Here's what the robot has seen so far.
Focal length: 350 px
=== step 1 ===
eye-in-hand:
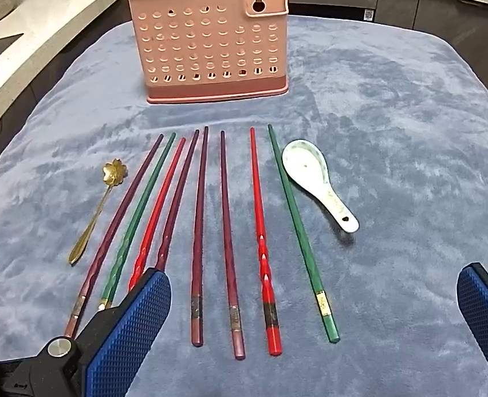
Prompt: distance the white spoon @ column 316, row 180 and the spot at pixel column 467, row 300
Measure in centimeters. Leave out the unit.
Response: 23.8

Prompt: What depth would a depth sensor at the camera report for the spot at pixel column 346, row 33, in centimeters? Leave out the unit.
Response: 55.4

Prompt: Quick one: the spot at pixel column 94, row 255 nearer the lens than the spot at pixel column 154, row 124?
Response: Yep.

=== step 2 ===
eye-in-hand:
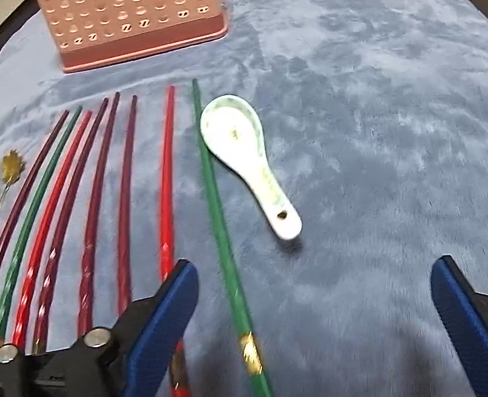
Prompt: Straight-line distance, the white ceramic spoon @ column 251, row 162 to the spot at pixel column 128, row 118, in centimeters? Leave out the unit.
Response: 12.1

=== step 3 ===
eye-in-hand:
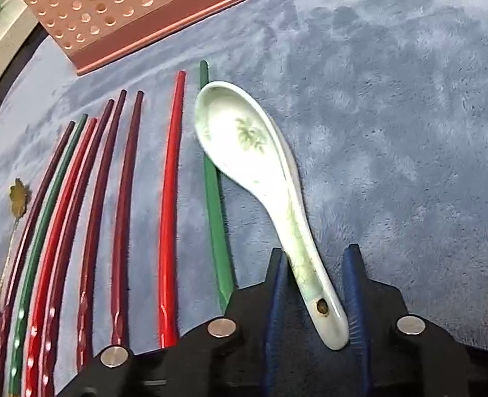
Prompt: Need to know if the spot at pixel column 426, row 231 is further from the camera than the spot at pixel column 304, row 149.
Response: Nope.

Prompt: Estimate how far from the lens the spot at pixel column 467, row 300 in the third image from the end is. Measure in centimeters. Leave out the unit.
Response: 9.2

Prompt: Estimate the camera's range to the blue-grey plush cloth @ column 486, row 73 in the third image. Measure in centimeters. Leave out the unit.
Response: 12.5

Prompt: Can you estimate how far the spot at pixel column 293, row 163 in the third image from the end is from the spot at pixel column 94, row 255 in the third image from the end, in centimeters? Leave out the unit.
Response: 20.8

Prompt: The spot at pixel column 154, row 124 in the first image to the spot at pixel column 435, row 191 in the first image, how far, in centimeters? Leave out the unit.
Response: 32.5

